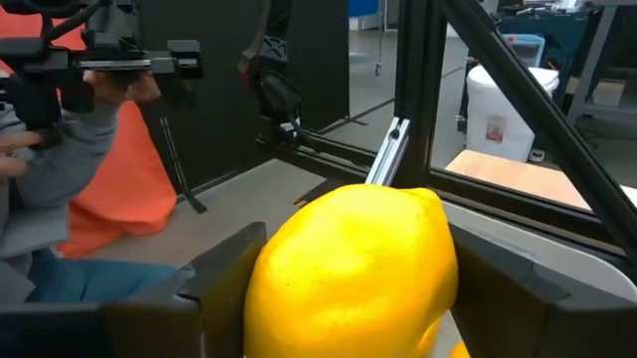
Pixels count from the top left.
A straight line from the orange-yellow lemon seen at (354, 273) to point (361, 127) would be 265.9 cm long.
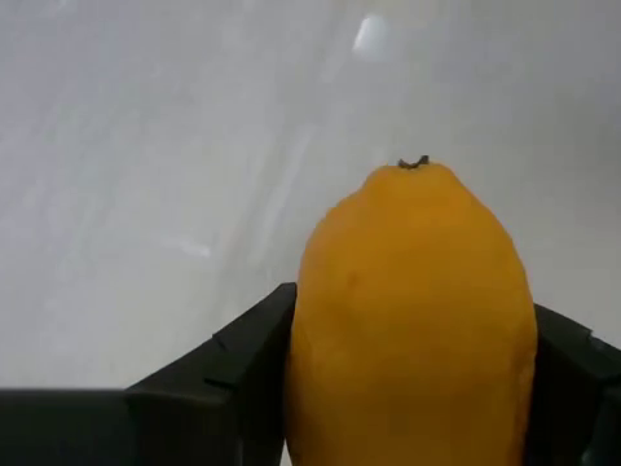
A straight line from the plump orange-yellow lemon-shaped toy fruit seen at (412, 322) to point (519, 221) would be 18.6 cm long.
